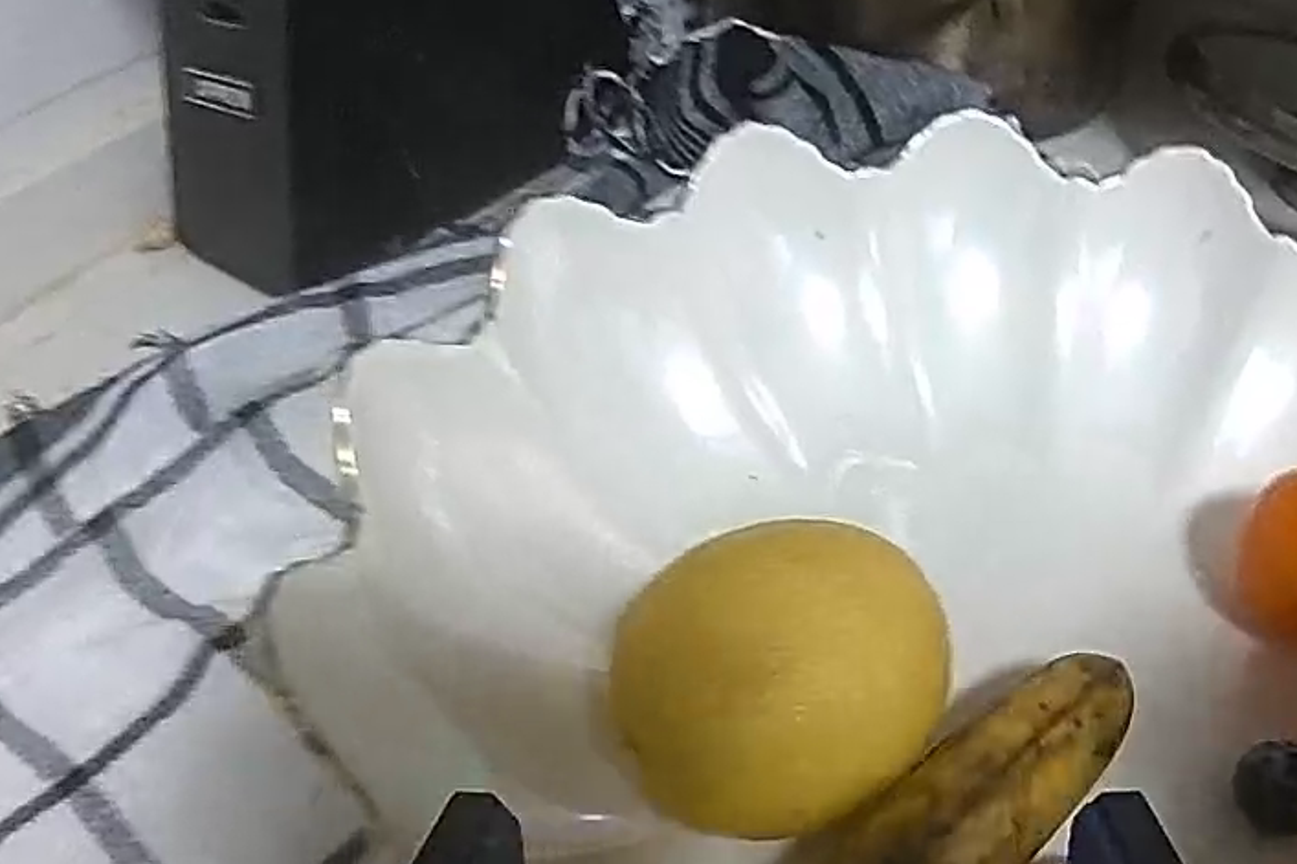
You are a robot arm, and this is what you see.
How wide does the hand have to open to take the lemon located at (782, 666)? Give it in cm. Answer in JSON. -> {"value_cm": 5.8}
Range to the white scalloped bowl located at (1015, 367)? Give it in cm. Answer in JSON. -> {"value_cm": 29.3}
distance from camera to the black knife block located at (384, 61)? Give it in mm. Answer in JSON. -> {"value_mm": 305}
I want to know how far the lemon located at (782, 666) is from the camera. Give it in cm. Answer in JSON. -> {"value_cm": 17.8}
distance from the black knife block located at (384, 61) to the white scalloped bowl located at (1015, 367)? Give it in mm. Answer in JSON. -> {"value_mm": 208}
